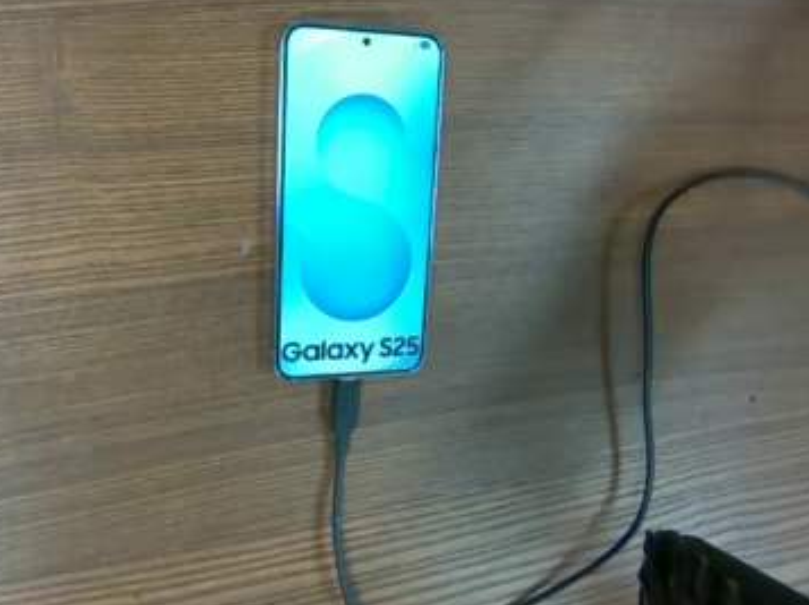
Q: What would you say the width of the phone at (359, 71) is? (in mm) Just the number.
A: 68
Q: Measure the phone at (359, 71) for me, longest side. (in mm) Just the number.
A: 144
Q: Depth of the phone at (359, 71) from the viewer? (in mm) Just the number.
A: 298
